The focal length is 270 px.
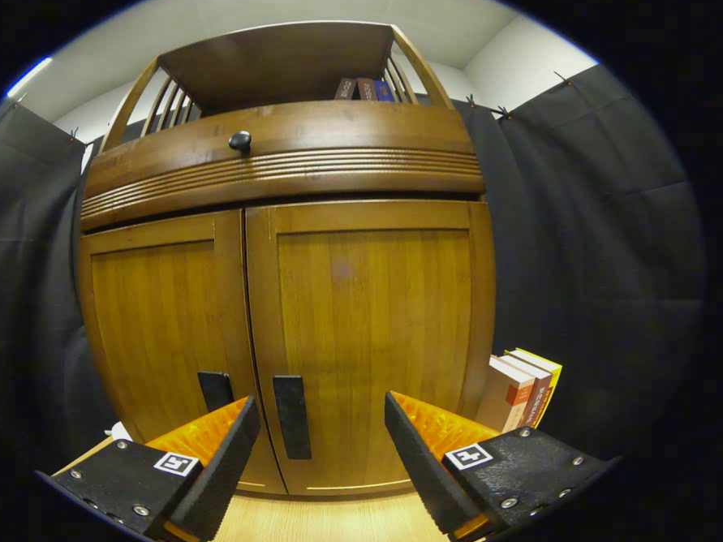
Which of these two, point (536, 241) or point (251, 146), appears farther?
point (536, 241)

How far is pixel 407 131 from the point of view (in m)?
0.288

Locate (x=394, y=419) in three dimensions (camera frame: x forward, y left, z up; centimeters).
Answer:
(12.6, -2.3, -9.5)

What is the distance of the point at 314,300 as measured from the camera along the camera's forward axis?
278mm

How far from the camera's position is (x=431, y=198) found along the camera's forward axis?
0.294 m

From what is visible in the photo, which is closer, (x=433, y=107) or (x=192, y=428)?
(x=192, y=428)

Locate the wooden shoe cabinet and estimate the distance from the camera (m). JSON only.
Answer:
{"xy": [281, 180], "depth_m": 0.261}

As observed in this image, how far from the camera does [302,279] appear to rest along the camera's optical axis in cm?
27.5

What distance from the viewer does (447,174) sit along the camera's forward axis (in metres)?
0.288

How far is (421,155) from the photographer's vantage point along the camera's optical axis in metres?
0.286

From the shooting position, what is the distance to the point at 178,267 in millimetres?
250

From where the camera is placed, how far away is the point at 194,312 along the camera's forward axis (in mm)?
254

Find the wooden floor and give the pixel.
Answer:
(314, 529)

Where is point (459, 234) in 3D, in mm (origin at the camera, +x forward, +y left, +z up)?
(293, -119, 48)

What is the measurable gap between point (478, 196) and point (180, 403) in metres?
0.514

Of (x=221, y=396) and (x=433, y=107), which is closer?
(x=221, y=396)

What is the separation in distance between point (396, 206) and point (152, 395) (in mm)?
443

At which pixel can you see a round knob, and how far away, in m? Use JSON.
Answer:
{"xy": [239, 141], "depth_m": 0.239}

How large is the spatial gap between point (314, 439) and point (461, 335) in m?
0.253

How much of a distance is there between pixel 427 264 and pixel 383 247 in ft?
0.181
